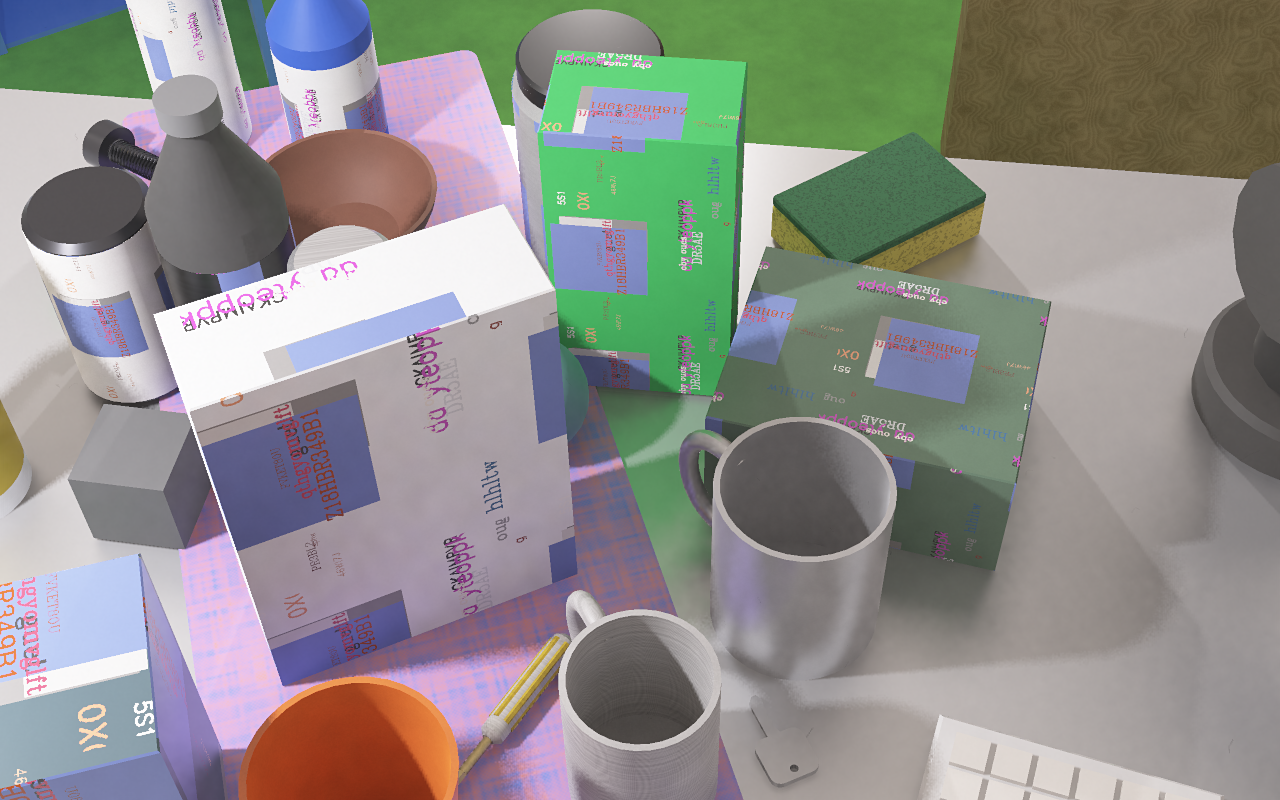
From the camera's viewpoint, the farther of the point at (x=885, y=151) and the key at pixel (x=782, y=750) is the point at (x=885, y=151).
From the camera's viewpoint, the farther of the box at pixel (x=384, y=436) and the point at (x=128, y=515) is the point at (x=128, y=515).
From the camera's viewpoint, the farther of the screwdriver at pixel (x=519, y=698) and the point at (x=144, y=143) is the point at (x=144, y=143).
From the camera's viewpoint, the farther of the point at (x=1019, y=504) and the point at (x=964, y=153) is the point at (x=964, y=153).
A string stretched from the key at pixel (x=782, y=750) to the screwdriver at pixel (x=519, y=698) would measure 12.5 centimetres.
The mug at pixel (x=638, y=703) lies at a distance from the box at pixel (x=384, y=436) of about 18.1 centimetres.
